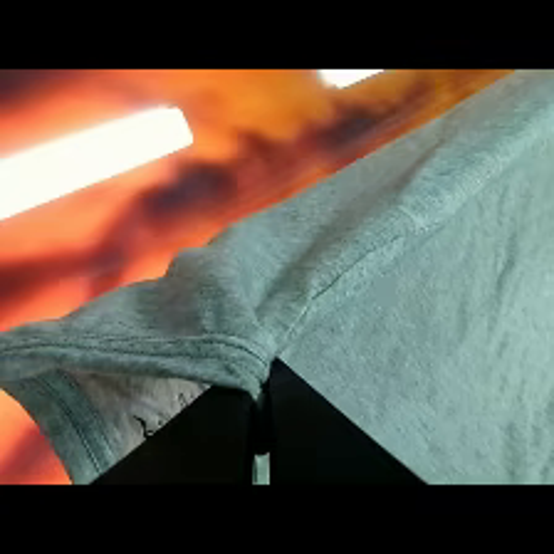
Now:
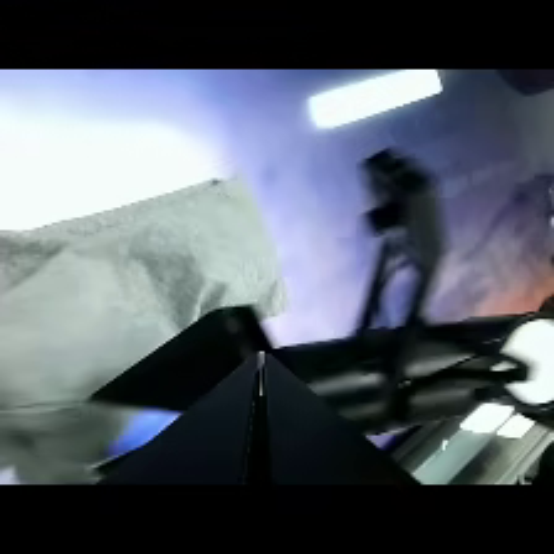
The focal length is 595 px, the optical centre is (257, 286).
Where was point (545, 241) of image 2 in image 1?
out of view
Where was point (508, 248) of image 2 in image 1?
out of view
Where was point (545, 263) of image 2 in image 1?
out of view
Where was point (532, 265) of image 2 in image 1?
out of view
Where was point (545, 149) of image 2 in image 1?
out of view
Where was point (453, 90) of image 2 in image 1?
out of view
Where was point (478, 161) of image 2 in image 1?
out of view
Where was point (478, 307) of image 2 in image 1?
out of view
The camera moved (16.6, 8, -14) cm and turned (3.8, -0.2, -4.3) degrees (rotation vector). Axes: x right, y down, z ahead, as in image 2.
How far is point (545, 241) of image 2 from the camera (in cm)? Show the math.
Match in image 1: out of view, so can't triangulate
Estimated depth ≈ 86.5 cm
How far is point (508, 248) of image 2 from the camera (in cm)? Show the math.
Match in image 1: out of view, so can't triangulate
Estimated depth ≈ 80.7 cm
